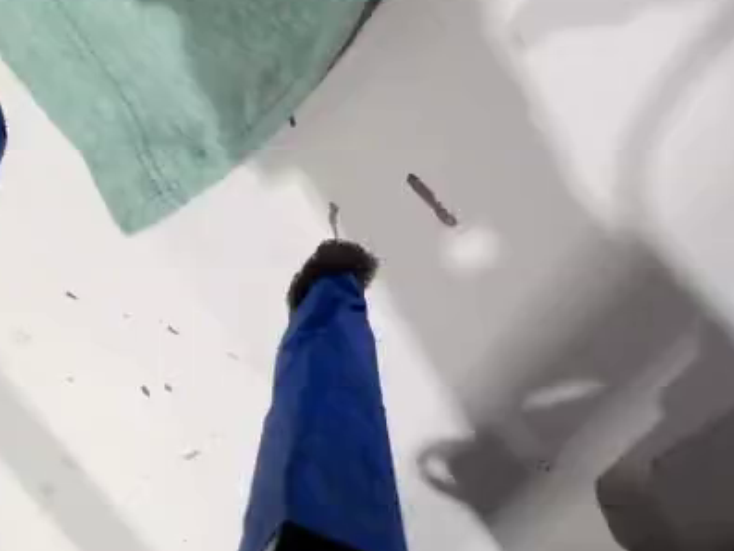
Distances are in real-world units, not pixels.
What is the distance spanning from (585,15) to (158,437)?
171 mm

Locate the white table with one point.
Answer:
[666, 126]

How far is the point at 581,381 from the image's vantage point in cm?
21.6

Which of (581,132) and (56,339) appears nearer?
(581,132)

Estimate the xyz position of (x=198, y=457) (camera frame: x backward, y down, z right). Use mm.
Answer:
(-270, 55, -51)

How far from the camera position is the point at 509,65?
0.189 meters

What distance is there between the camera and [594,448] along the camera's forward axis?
22.3 centimetres

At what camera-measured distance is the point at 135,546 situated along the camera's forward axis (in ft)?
0.983

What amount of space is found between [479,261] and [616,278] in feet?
0.097

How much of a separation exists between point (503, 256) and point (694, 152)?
0.146 feet

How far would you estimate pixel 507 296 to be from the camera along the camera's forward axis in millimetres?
212

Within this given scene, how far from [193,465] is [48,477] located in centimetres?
6.2

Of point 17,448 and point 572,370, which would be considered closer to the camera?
point 572,370

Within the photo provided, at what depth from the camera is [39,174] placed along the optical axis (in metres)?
0.240

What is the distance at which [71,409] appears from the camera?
0.914 feet

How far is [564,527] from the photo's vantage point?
0.237 metres

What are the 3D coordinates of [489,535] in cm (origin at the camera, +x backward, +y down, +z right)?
(-24.7, 7.1, 3.3)

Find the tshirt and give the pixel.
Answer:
(169, 12)
